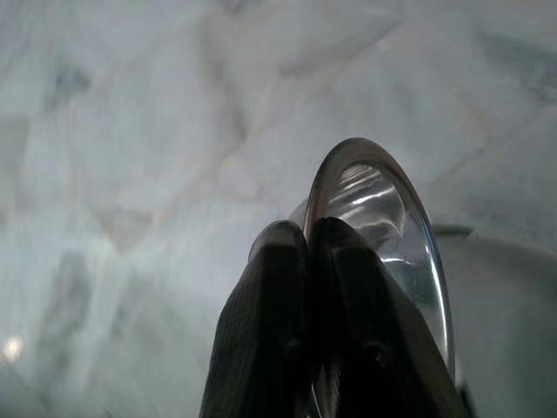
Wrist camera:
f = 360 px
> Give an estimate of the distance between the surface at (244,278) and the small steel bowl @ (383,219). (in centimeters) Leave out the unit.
12.3
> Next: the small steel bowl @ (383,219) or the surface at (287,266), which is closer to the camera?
surface at (287,266)
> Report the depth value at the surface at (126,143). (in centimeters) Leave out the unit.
87.1
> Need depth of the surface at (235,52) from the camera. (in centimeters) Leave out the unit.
86.7
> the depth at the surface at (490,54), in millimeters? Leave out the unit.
853
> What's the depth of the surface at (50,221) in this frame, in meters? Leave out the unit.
0.874
